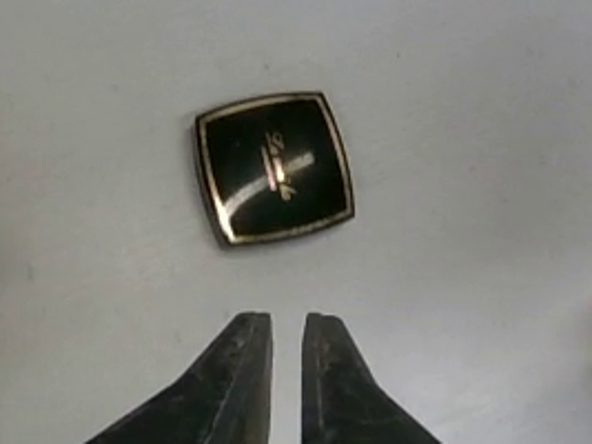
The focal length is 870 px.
For this image, determine the depth of the black-gold compact @ column 273, row 169. Answer in m. Just the number.
=> 0.398
How wide is the black-gold compact @ column 273, row 169, for grasping purposes? Answer in m. Just the number.
=> 0.069
